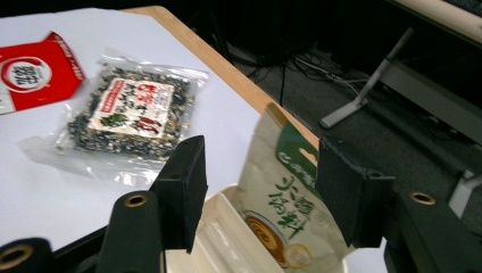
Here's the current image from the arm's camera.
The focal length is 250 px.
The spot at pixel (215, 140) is 0.000 meters above the tabletop.
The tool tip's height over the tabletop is 0.219 meters.
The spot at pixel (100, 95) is 0.018 meters above the tabletop.
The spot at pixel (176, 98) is 0.015 meters above the tabletop.
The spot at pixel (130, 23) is 0.000 meters above the tabletop.
